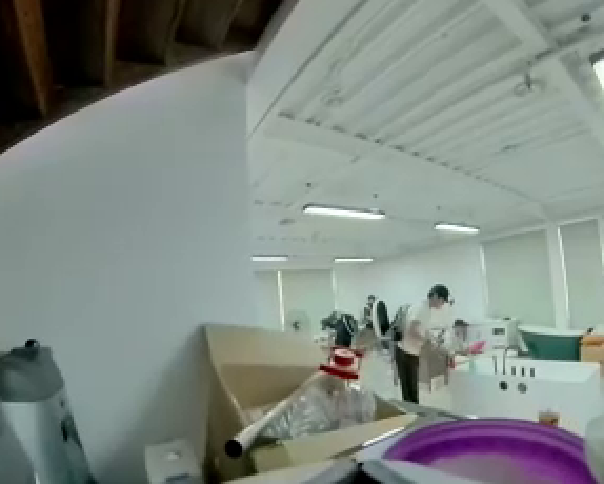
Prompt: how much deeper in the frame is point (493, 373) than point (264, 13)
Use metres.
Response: 1.02 meters

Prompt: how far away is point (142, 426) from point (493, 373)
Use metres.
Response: 2.87 meters

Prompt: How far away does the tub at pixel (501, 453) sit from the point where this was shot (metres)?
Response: 0.20 meters

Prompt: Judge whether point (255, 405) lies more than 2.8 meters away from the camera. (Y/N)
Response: N

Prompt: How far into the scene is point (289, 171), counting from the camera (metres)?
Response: 3.32 meters

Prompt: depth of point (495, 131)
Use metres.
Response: 2.54 meters

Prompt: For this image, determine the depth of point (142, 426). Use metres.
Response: 1.10 meters

